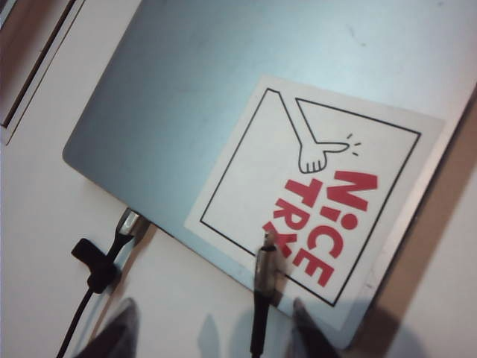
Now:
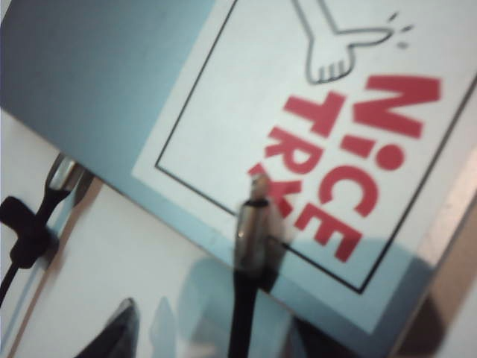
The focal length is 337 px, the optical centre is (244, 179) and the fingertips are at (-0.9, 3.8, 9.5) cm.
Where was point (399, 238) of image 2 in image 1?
[356, 271]
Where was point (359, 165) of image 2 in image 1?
[331, 226]
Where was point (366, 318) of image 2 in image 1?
[336, 322]
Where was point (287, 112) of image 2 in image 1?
[287, 190]
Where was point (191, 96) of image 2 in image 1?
[224, 176]
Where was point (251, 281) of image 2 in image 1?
[264, 299]
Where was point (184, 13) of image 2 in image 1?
[219, 121]
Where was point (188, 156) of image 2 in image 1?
[223, 215]
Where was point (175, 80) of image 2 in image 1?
[213, 165]
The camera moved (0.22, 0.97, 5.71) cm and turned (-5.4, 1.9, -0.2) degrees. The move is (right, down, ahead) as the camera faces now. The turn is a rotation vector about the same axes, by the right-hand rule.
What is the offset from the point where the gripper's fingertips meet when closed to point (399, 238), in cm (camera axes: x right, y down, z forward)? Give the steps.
In image 1: (356, 271)
Lens distortion: small
Corrected for the turn = (356, 271) rotated by (5.4, -1.9, 0.2) degrees = (341, 237)
Disparity in x = 341 − 399 = -58 px
Pixels from centre = 341 − 244 = 97 px
Depth = (focal length × move right − pixels from centre × move ahead) / disparity = (337 × 0.22 − 97 × 5.71) / (-58) = (74.14 − 553.87) / (-58) = -479.73 / (-58) = 8.3 cm
Right of the camera = (x − centre x) × depth / focal length = (399 − 244) × 8.3 / 337 = 3.8 cm
Down from the camera = (y − centre y) × depth / focal length = (238 − 179) × 8.3 / 337 = 1.5 cm
Offset = (right, down, depth) − fingertips = (3.8, 1.5, 8.3) − (-0.9, 3.8, 9.5) = (4.7, -2.3, -1.2) cm
Is that point where the fingertips would close? no
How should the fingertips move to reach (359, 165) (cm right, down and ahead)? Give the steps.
In image 1: (331, 226)
Lens distortion: small
Corrected for the turn = (331, 226) rotated by (5.4, -1.9, 0.2) degrees = (318, 194)
Disparity in x = 318 − 359 = -41 px
Pixels from centre = 318 − 244 = 74 px
Depth = (focal length × move right − pixels from centre × move ahead) / disparity = (337 × 0.22 − 74 × 5.71) / (-41) = (74.14 − 422.54) / (-41) = -348.4 / (-41) = 8.5 cm
Right of the camera = (x − centre x) × depth / focal length = (359 − 244) × 8.5 / 337 = 2.9 cm
Down from the camera = (y − centre y) × depth / focal length = (165 − 179) × 8.5 / 337 = -0.4 cm
Offset = (right, down, depth) − fingertips = (2.9, -0.4, 8.5) − (-0.9, 3.8, 9.5) = (3.8, -4.2, -1.0) cm
Is that point where the fingertips would close? no
